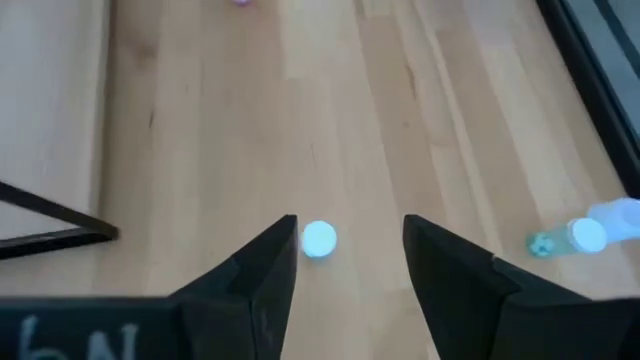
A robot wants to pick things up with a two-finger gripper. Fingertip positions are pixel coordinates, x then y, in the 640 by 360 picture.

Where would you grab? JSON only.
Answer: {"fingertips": [[289, 238], [344, 253]]}

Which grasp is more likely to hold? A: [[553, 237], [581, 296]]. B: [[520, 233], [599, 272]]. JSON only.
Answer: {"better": "B", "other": "finger_hits_object"}

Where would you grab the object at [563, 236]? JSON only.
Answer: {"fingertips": [[549, 213], [574, 269]]}

